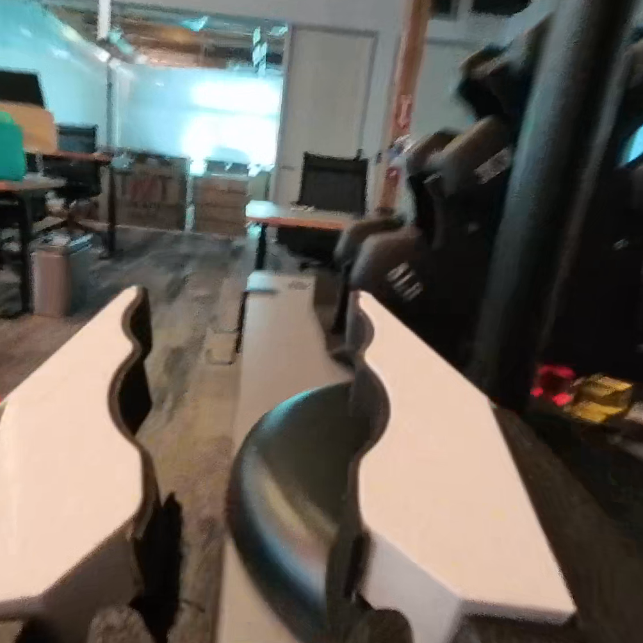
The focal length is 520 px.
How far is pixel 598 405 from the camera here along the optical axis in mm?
427

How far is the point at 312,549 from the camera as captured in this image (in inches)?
7.54

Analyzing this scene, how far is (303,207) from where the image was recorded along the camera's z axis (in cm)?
327.1

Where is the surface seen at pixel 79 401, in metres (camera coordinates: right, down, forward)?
(-0.044, 0.015, 0.087)

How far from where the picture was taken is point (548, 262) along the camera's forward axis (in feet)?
0.744

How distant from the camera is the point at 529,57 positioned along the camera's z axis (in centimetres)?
41.2

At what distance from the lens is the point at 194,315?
9.808 ft

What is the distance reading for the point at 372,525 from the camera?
72 millimetres

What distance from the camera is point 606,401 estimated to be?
427 mm

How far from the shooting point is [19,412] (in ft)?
0.274
